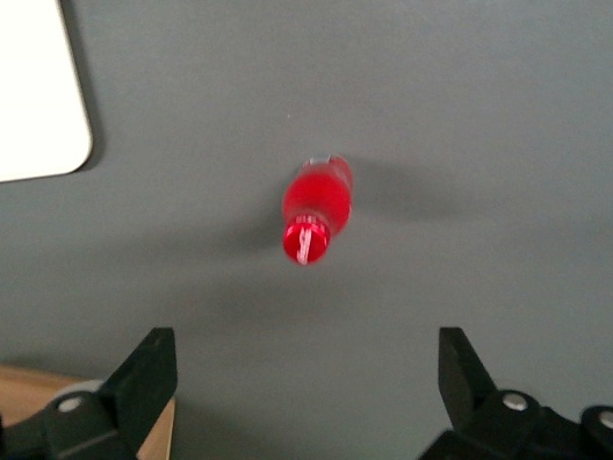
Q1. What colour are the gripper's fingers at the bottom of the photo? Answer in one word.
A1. Black

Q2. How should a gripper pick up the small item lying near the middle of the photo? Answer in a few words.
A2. Gently, across its narrow middle

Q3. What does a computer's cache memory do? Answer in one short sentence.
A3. It keeps frequently used data close to the processor for faster access.

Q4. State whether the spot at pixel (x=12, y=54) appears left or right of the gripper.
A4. left

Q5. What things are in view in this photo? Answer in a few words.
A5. Red bottle-shaped item, white flat object, wooden object, gripper fingers, grey surface

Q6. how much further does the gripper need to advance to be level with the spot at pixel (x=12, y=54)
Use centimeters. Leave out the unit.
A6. 27.4

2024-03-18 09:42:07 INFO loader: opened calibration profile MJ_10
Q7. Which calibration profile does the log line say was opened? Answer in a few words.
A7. MJ_10

